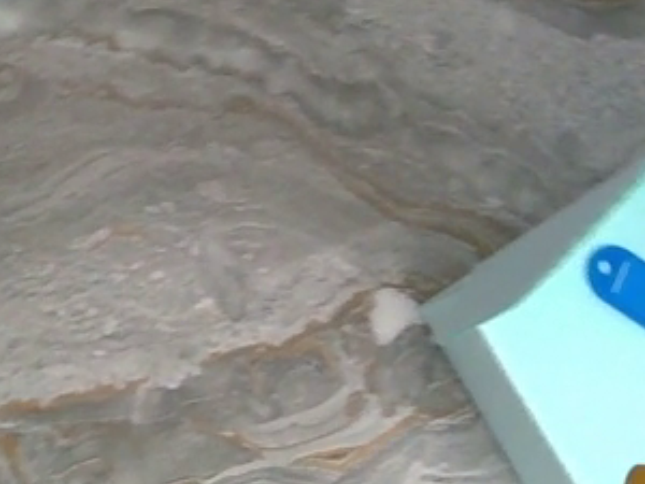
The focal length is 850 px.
Weighing the spot at pixel [170, 463] against the spot at pixel [319, 20] for camera distance, the nearer is the spot at pixel [170, 463].
The z-distance from the camera to the spot at pixel [108, 429] is 10.4 inches.
The depth of the spot at pixel [33, 91] is 11.1 inches.
The spot at pixel [63, 160] is at a depth of 11.0 inches.
The range from the camera to the spot at pixel [605, 237] is 12.7 inches.
The range from the camera to the spot at pixel [377, 218] is 11.9 inches.
